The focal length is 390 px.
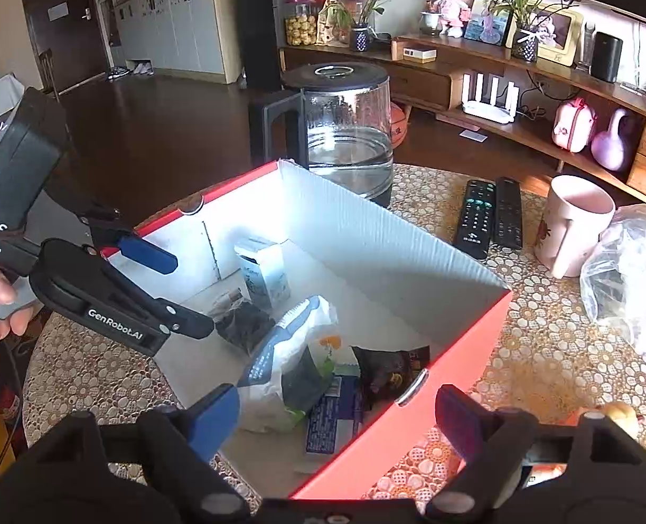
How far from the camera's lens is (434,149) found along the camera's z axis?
65.54 inches

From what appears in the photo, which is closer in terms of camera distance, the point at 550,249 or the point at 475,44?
the point at 550,249

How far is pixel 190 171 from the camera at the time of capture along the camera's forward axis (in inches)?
72.06

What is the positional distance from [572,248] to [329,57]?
6.559 ft

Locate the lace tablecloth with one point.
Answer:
(533, 350)

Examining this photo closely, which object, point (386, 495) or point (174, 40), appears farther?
point (174, 40)

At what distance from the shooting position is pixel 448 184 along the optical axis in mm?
557

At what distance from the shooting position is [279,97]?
390mm

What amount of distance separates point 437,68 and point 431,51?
0.375ft

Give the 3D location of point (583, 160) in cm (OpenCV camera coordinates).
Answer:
(103.2, -43.7, 129.5)

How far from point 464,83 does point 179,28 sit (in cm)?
258.0

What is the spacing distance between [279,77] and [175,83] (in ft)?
4.911

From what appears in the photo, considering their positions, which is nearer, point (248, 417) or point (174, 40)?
point (248, 417)

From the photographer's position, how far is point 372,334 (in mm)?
361

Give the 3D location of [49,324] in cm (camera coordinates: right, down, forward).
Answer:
(-35.0, 7.0, 41.1)

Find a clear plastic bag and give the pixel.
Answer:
[633, 266]

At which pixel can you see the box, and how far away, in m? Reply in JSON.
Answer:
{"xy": [401, 255], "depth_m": 0.332}

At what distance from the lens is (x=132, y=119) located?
2.623 meters

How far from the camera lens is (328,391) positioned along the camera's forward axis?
0.303 metres

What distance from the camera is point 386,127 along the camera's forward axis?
17.77 inches
